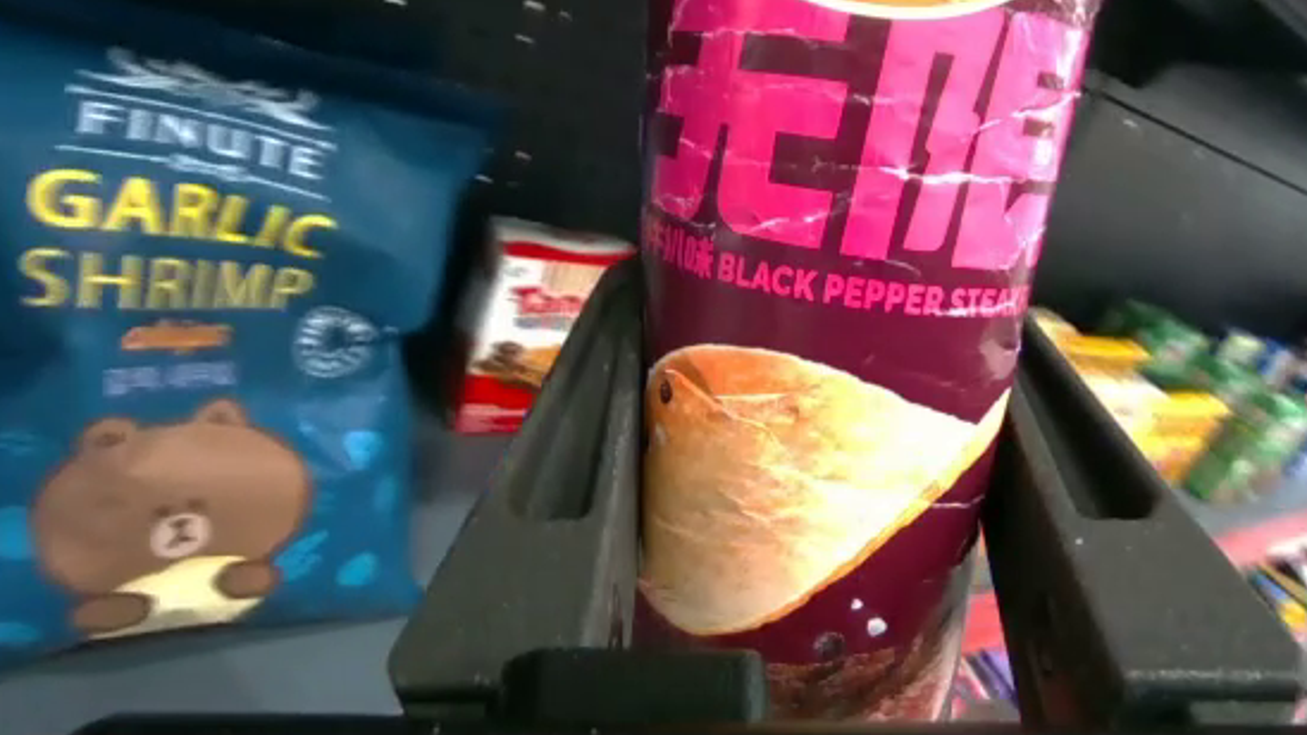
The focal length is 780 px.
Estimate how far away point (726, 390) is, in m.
0.09
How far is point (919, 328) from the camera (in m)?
0.08
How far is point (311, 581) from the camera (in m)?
0.31
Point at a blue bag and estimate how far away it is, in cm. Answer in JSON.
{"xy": [230, 173], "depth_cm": 26.9}
